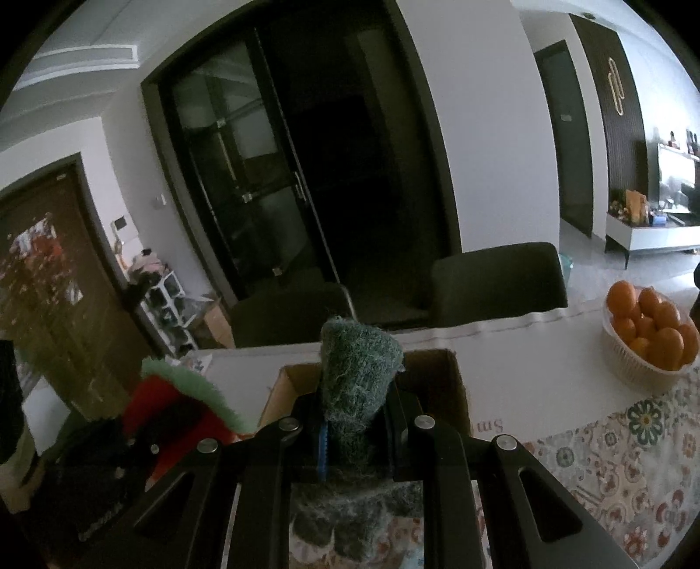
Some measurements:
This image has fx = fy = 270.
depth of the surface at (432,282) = 0.60m
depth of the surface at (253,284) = 1.78m
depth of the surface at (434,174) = 1.23m
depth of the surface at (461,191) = 1.13m
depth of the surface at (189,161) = 1.31m
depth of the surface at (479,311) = 0.58m
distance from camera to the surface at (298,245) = 1.57m
